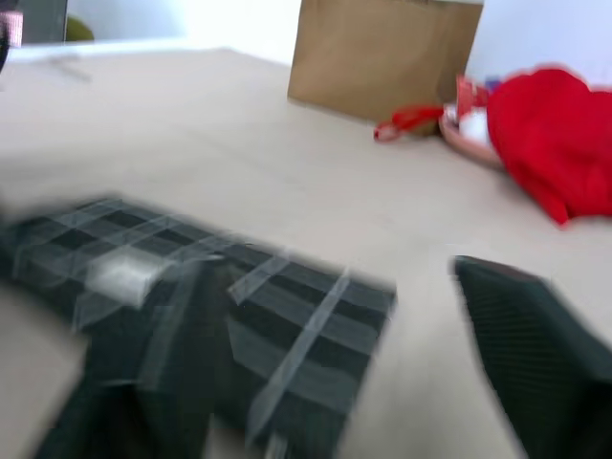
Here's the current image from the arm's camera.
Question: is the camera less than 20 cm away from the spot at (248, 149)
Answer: No.

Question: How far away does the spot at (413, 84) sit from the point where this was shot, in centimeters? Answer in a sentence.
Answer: Measured from the camera, the spot at (413, 84) is 47.7 cm away.

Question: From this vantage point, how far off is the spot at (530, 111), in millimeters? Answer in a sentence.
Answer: The camera sees the spot at (530, 111) at a depth of 369 mm.

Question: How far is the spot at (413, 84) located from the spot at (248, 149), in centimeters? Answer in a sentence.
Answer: The direct distance between the spot at (413, 84) and the spot at (248, 149) works out to 24.3 cm.

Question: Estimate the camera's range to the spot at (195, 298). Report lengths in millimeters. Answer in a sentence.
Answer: The spot at (195, 298) has a depth from the camera of 72 mm.

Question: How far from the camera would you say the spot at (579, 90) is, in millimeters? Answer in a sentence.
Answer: The spot at (579, 90) appears at a camera distance of 369 mm.

